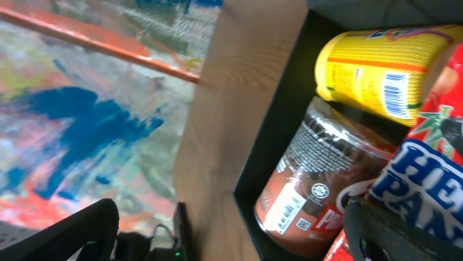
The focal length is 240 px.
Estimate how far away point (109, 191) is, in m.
1.03
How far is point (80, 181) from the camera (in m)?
0.98
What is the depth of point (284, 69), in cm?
19.9
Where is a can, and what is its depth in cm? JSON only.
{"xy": [373, 65], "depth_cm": 13.7}
